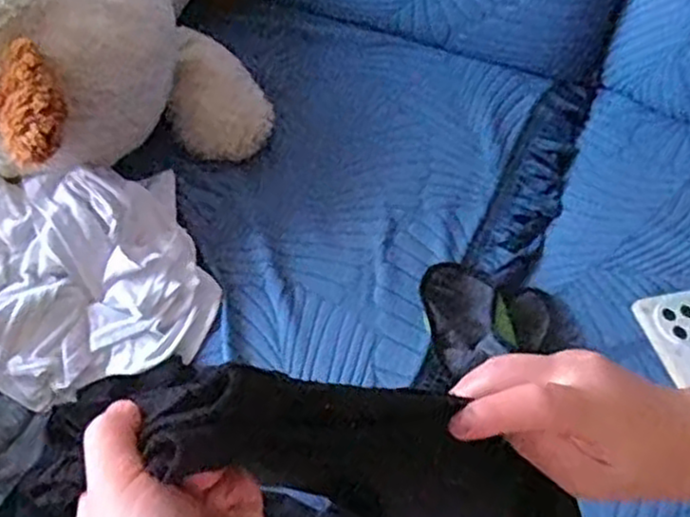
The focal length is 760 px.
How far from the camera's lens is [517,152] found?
902mm

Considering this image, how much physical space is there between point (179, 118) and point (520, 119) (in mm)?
405

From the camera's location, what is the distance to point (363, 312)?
0.748 meters

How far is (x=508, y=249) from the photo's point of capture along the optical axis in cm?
81.7

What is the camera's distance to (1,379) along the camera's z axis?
2.245 ft

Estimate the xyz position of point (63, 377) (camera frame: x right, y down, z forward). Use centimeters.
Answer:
(-26.0, 11.0, 68.9)

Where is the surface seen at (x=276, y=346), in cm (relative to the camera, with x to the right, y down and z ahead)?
(-6.6, 8.5, 72.9)

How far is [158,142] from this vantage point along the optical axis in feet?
2.790

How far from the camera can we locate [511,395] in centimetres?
35.1

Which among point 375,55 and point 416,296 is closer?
point 416,296

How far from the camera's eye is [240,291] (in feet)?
2.483

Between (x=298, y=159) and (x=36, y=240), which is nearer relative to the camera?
(x=36, y=240)

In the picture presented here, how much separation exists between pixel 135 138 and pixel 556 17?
0.514m

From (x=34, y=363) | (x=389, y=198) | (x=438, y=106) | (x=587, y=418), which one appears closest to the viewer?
(x=587, y=418)

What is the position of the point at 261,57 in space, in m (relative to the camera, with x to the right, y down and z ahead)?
(-0.103, -0.249, 0.938)

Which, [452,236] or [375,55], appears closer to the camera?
[452,236]

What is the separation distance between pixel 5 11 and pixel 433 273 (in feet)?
1.529

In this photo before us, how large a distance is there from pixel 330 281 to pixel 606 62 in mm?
469

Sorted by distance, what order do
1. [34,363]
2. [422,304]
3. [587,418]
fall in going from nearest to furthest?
[587,418] < [34,363] < [422,304]

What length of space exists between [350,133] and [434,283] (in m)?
0.231

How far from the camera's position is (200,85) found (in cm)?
84.2

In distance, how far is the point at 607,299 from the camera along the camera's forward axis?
788mm

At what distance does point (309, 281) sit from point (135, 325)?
6.99 inches
